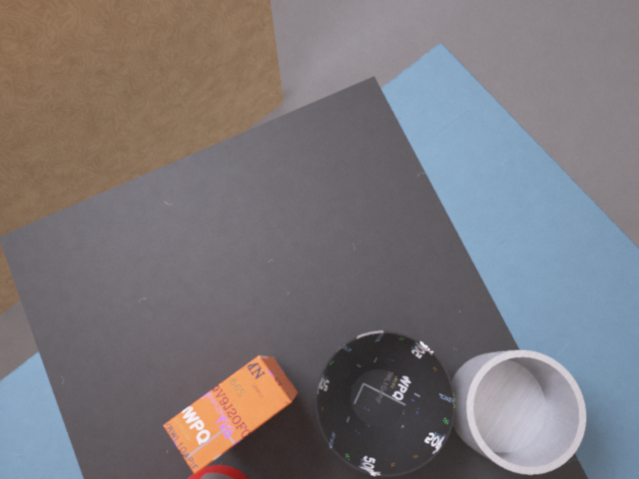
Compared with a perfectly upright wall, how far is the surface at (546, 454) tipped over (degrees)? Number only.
0
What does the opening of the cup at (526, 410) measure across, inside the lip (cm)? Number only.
7.3
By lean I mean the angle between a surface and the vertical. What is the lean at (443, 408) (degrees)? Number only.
23
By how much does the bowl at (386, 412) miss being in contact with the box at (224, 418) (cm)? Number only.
1.4
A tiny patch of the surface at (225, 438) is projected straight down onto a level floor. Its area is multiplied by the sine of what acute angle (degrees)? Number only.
90
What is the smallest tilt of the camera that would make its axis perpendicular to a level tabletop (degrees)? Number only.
12
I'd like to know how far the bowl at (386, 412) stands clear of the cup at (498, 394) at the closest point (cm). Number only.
0.4
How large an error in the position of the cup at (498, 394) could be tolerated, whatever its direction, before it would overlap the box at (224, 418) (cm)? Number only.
11.9
